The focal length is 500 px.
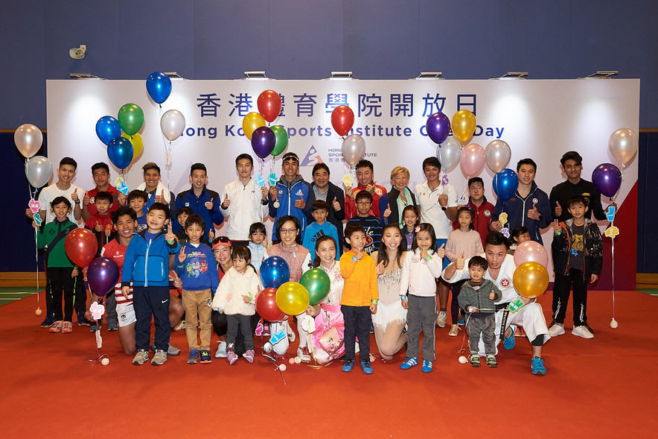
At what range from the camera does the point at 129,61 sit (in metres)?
7.73

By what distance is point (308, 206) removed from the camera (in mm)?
5223

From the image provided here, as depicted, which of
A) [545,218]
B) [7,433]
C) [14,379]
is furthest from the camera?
[545,218]

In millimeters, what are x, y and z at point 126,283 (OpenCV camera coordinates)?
(-1696, 535, 4176)

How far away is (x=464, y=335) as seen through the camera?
15.5ft

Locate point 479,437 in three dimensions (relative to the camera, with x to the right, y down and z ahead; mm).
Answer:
(879, 1268, 2912)

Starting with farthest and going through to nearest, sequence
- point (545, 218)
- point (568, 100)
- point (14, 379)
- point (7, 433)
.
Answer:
point (568, 100), point (545, 218), point (14, 379), point (7, 433)

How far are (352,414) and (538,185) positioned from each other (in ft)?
17.4

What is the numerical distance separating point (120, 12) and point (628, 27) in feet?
25.9

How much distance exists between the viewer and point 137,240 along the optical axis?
167 inches

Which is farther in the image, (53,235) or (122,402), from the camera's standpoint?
(53,235)

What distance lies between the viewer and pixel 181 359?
4266 millimetres

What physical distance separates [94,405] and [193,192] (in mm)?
2626

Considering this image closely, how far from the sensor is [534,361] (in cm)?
398

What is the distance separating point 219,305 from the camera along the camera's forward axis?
13.7 ft

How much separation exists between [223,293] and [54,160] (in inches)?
179

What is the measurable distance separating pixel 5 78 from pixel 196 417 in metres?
7.27

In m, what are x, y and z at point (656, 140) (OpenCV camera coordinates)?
(5.14, -1.24, 7.83)

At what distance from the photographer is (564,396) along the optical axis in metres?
3.50

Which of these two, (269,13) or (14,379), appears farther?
(269,13)

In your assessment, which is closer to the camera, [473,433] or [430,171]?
[473,433]

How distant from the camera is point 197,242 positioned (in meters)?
4.34

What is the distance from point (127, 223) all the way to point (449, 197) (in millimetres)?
3253
